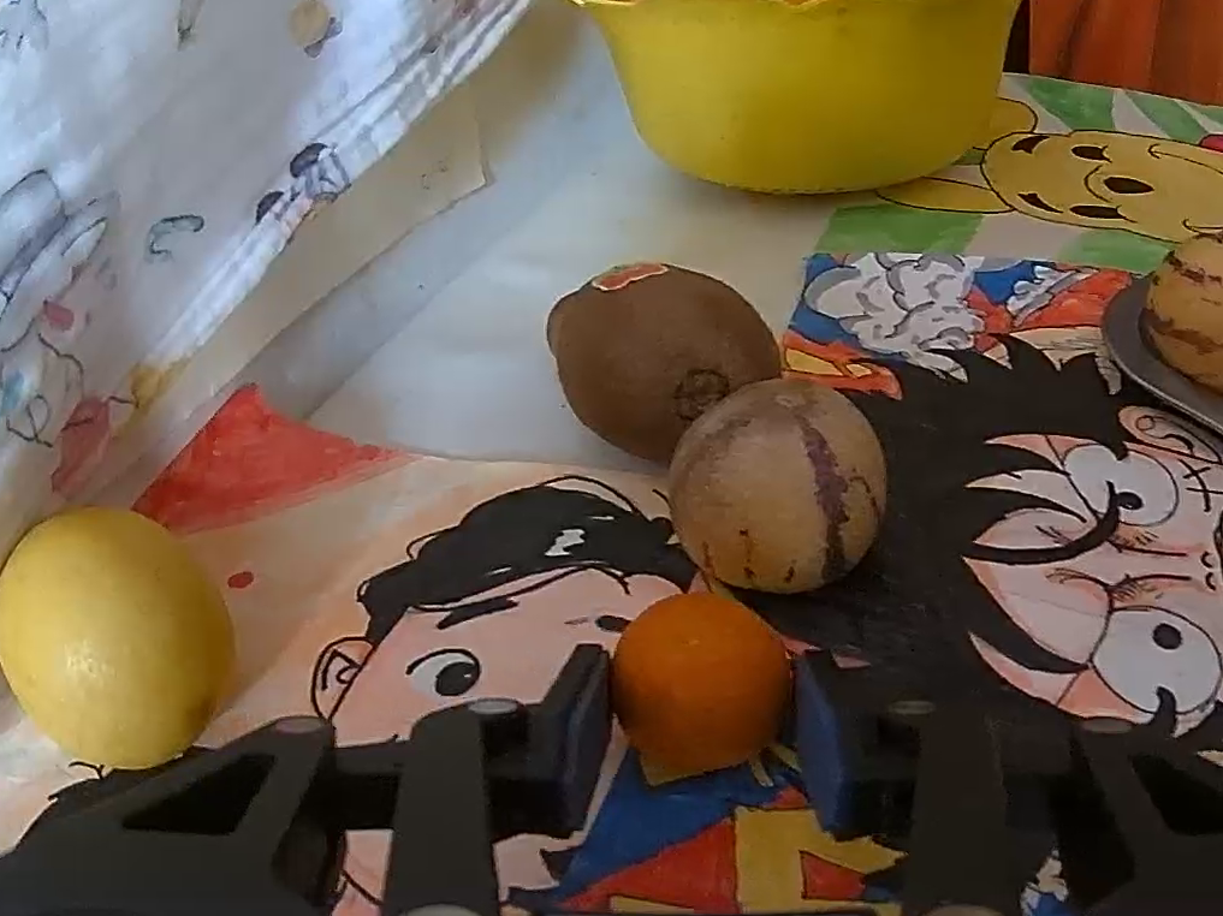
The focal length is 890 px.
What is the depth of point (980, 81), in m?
0.340
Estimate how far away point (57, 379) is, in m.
0.156
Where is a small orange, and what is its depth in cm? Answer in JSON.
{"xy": [701, 679], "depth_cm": 14.0}
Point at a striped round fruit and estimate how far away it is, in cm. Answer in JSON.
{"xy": [776, 485], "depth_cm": 17.7}
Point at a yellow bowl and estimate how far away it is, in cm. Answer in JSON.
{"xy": [803, 88], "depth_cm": 31.5}
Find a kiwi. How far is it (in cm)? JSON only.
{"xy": [659, 352], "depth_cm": 21.2}
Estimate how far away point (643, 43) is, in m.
0.328
